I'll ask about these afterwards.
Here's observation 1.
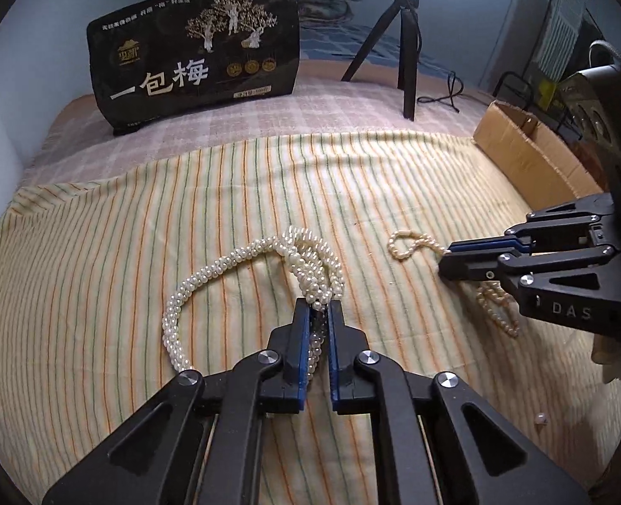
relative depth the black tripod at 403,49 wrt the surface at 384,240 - 70mm
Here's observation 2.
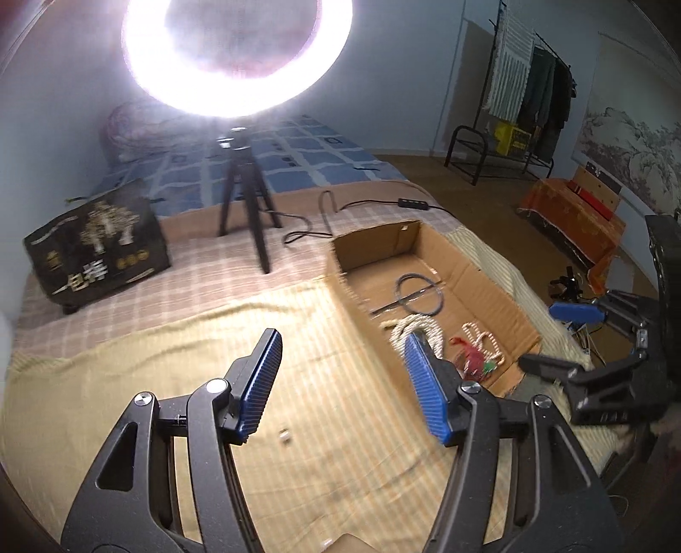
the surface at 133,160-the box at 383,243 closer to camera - the box at 383,243
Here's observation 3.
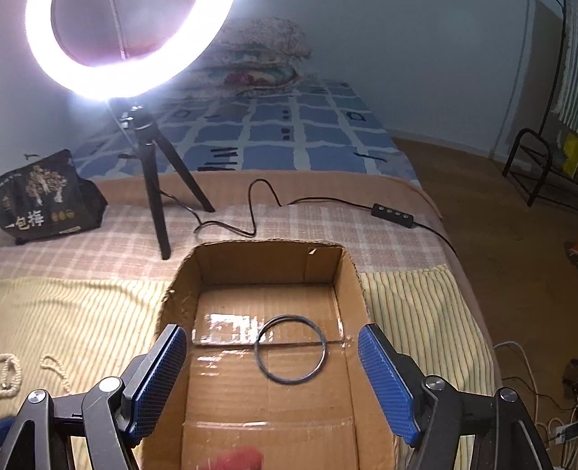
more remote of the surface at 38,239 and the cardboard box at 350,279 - the surface at 38,239
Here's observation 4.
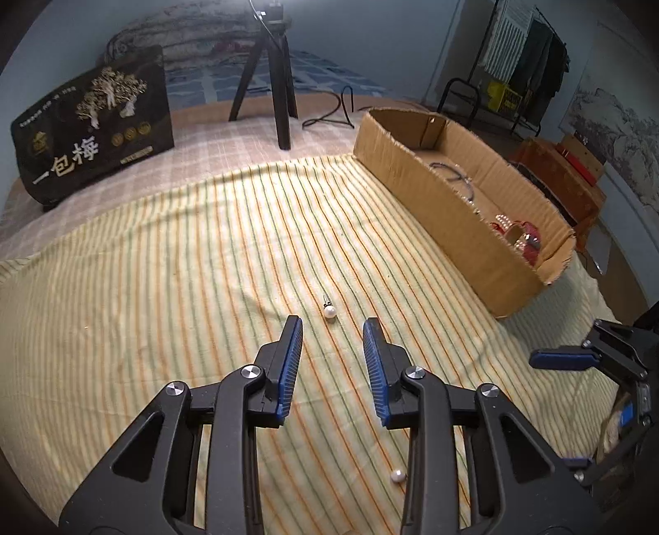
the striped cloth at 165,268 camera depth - 164mm
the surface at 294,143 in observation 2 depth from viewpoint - 865mm
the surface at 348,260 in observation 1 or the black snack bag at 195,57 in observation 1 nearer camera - the surface at 348,260 in observation 1
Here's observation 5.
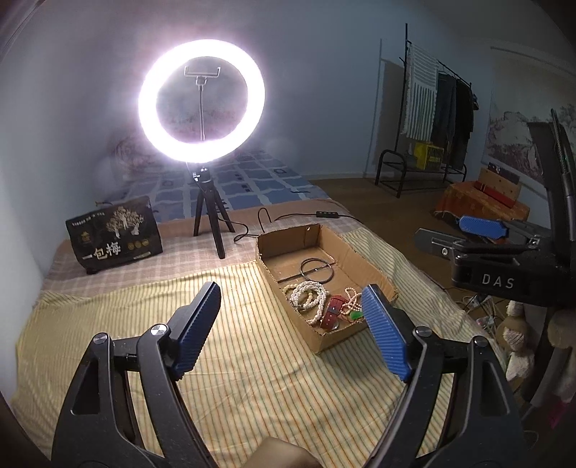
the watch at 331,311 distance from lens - 299mm
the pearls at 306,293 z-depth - 401mm
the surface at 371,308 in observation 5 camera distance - 104mm
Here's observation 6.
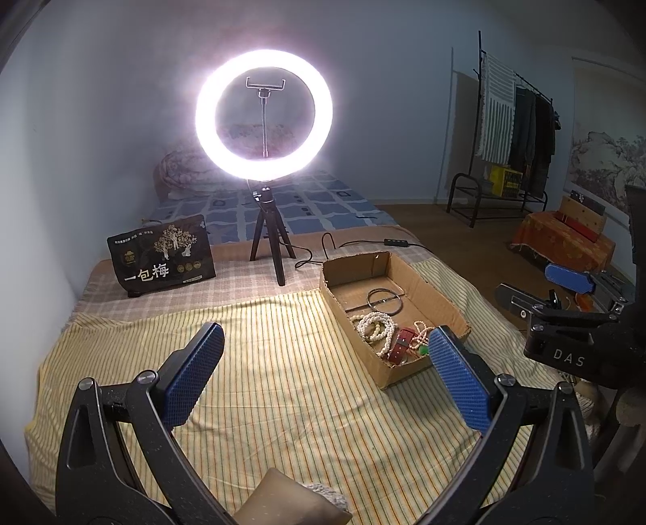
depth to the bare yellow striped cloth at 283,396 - 295mm
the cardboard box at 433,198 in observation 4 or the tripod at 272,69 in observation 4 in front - the cardboard box
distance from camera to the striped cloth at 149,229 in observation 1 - 146mm
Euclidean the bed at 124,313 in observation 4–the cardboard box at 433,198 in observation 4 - 264mm
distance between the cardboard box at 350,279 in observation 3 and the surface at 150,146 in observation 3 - 277mm
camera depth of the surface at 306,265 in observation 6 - 585mm
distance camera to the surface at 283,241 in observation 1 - 145mm
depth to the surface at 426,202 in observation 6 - 2139mm
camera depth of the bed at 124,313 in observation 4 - 135mm
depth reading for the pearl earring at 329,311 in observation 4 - 166mm
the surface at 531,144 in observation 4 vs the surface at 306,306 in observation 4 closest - the surface at 306,306 in observation 4
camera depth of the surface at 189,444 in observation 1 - 48mm
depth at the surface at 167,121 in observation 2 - 710mm
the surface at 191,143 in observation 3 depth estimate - 647mm
